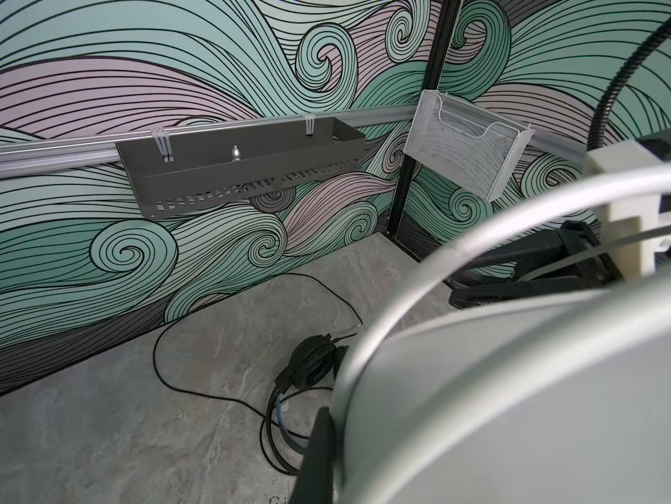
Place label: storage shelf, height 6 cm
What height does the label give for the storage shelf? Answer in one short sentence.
The label gives a height of 6 cm.
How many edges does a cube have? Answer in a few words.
Twelve edges
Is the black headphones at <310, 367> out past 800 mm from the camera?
no
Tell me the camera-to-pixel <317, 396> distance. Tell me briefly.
The camera sees pixel <317, 396> at a depth of 570 mm.
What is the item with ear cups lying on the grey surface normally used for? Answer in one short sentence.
It is normally worn over the ears to listen to sound.
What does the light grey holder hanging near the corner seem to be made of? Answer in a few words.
Metal mesh
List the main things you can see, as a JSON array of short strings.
["black headphones", "black cable", "dark grey hanging tray", "light grey mesh holder", "metal rail", "swirl-patterned wall panels", "grey tabletop"]
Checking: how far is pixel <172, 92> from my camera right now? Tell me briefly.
Along the camera's viewing axis, pixel <172, 92> is 466 mm out.
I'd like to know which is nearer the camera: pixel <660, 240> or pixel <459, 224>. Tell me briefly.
Comparing pixel <660, 240> with pixel <459, 224>, the nearer to the camera is pixel <660, 240>.
